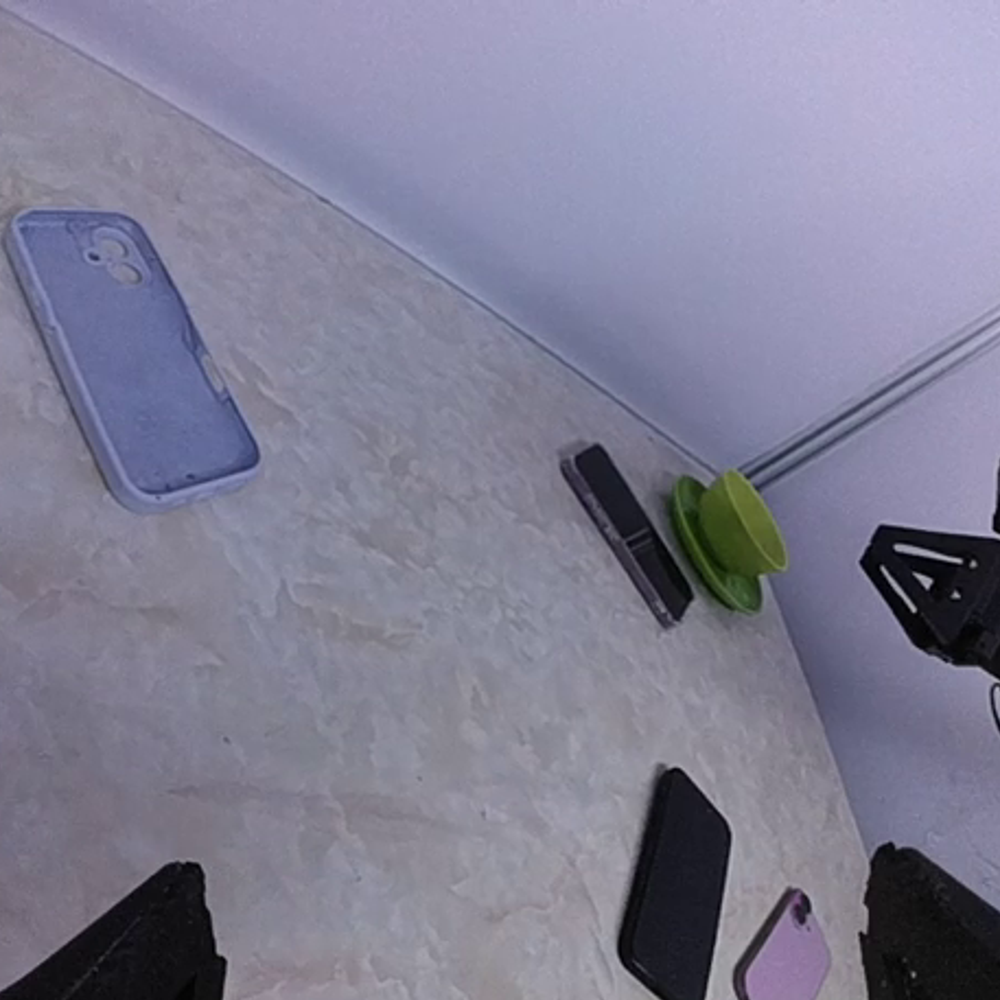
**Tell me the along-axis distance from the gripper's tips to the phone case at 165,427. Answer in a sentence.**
In the gripper's forward direction, the gap from the tips to the phone case at 165,427 measures 21.2 centimetres.

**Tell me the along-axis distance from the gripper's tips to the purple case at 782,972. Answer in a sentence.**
In the gripper's forward direction, the gap from the tips to the purple case at 782,972 measures 19.6 centimetres.

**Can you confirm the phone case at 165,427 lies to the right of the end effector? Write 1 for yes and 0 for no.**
0

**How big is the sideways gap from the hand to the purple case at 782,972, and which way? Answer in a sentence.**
Measured sideways from the fingers, the position of the purple case at 782,972 is 16.5 centimetres to the right.

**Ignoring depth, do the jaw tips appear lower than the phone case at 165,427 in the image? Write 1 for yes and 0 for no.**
1.

